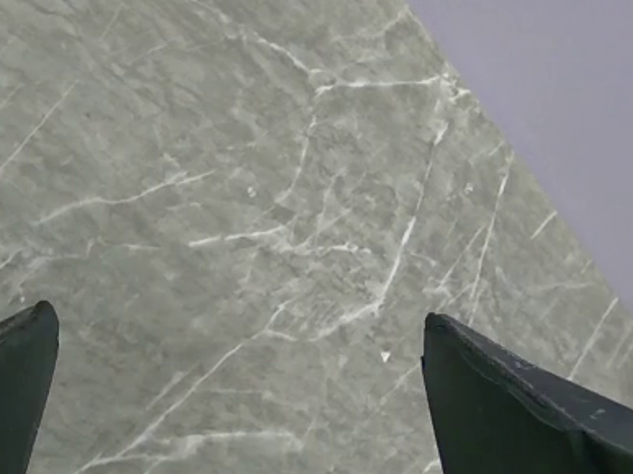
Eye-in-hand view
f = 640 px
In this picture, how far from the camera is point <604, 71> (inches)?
About 22.8 inches.
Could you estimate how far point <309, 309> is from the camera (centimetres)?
About 48.2 centimetres.
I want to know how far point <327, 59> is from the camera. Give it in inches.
About 21.0 inches.
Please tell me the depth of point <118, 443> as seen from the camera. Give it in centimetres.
About 37.3 centimetres.
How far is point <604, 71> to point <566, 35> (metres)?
About 0.047 metres.
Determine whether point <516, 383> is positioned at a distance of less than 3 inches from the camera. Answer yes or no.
No.
